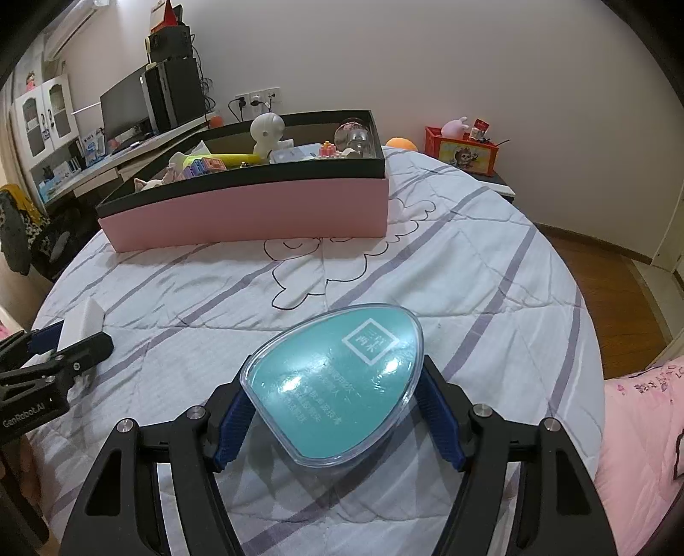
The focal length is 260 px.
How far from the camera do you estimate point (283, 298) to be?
0.149 m

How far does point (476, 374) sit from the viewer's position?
0.351 ft

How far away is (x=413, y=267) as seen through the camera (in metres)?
0.158

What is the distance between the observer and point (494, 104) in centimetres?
89.9

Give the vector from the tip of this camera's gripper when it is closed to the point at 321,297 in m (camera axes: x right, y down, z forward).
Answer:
(-0.010, -0.034, 0.019)

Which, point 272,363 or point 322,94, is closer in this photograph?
point 272,363

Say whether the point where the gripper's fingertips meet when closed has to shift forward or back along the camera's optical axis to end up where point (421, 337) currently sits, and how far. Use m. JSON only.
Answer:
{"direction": "back", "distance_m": 0.033}

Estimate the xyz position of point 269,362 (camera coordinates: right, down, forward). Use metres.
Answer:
(-0.025, 0.026, 0.093)

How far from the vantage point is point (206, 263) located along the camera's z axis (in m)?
0.178

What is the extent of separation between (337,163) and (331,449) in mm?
150

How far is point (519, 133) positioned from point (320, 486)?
1626 mm

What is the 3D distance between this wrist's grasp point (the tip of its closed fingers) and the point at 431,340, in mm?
48

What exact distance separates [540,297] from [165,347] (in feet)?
0.771

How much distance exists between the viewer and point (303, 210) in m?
0.173

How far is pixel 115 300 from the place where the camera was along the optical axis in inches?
6.24

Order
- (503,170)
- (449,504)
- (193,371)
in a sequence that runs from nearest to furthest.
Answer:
(449,504) < (193,371) < (503,170)

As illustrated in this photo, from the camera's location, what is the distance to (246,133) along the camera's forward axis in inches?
12.84

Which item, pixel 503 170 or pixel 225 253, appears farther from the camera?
pixel 503 170

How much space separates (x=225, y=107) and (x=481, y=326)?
1.550 m

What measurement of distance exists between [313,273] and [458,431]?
0.400ft

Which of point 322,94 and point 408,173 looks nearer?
point 408,173

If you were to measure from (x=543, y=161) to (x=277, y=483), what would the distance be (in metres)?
1.767

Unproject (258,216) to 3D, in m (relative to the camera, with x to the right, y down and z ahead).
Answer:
(-0.056, -0.055, 0.178)

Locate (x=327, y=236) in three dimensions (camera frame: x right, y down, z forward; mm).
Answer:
(-7, -41, 187)

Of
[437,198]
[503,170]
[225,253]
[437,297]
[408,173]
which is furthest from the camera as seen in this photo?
[503,170]

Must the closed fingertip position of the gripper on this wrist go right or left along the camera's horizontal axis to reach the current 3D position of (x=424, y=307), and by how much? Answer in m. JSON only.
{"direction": "right", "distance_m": 0.046}

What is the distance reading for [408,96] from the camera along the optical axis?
976 mm
